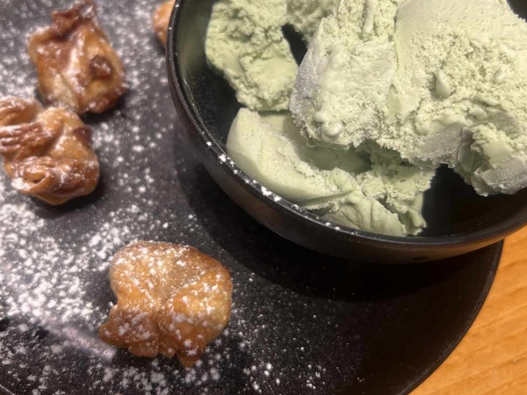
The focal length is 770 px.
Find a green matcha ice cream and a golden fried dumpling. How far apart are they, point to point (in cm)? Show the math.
Green matcha ice cream: pixel (330, 175), depth ≈ 24.8 cm
Golden fried dumpling: pixel (167, 300), depth ≈ 24.6 cm
Difference across the image ≈ 6.6 cm
Depth difference = 24.8 − 24.6 = 0.2 cm
Total distance = √(difference across the image² + depth difference²) = √(6.6² + 0.2²) = 6.6 cm
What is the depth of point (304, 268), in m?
0.259
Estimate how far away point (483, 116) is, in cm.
23.5
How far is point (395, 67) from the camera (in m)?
0.243
